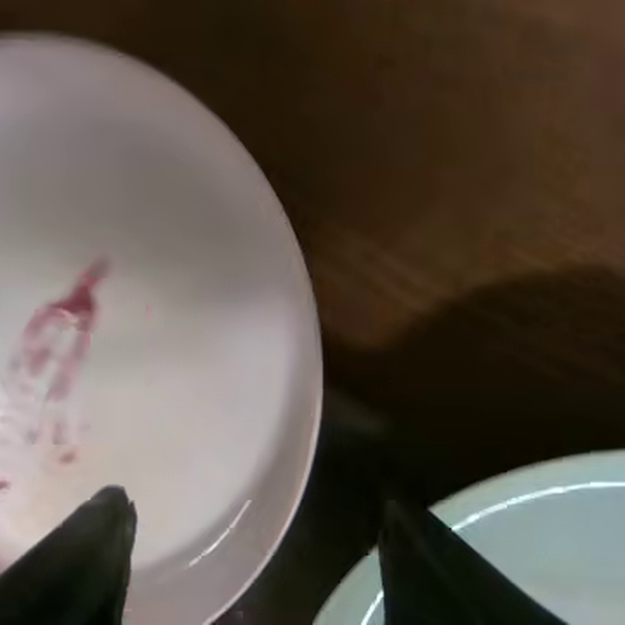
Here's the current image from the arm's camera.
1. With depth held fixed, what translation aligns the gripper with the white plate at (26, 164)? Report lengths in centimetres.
left 8.8 cm and up 3.3 cm
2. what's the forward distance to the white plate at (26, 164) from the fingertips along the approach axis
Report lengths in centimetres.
14.8 cm
